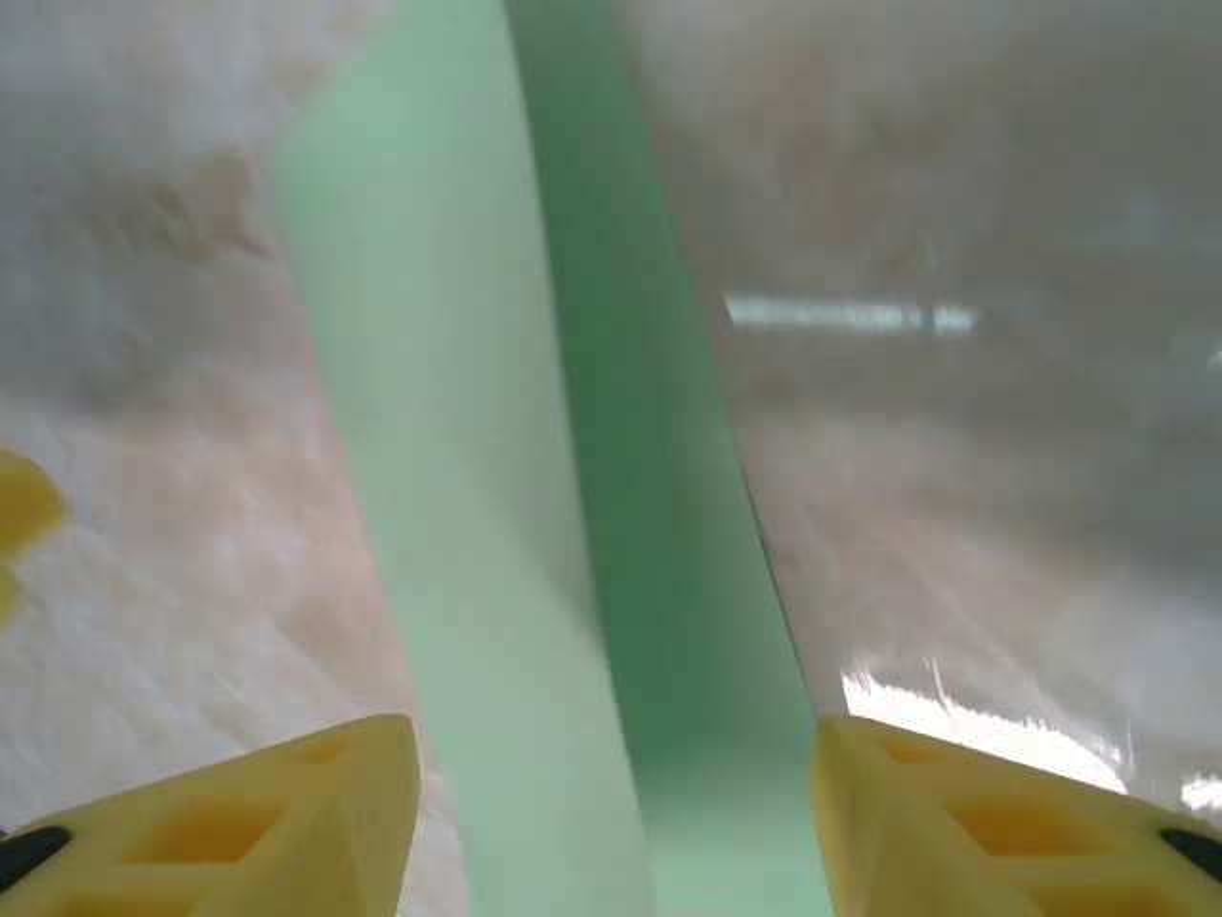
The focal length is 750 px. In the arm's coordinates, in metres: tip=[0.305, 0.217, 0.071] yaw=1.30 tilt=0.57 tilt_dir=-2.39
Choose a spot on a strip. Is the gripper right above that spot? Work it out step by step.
Strip: at (478, 478)
Going straight down, the gripper lands at: (755, 610)
Error right in the image: about -0.064 m
Error up in the image: about 0.020 m
Image right, in the arm's axes = (cos(yaw), sin(yaw)) = (cos(1.30), sin(1.30)) = (0.267, 0.964)
Image up, in the arm's axes = (-sin(yaw), cos(yaw)) = (-0.964, 0.267)
Move = error right * image right + error up * image up = -0.064 * (0.267, 0.964) + 0.020 * (-0.964, 0.267) = (-0.036, -0.056) m
Target = tip + move = (0.305, 0.217) + (-0.036, -0.056) = (0.269, 0.161) m
Distance to move = sqrt((-0.036)^2 + (-0.056)^2) = 0.067 m
Lined up (within 0.02 m)? 0.067 >= 0.02, so no
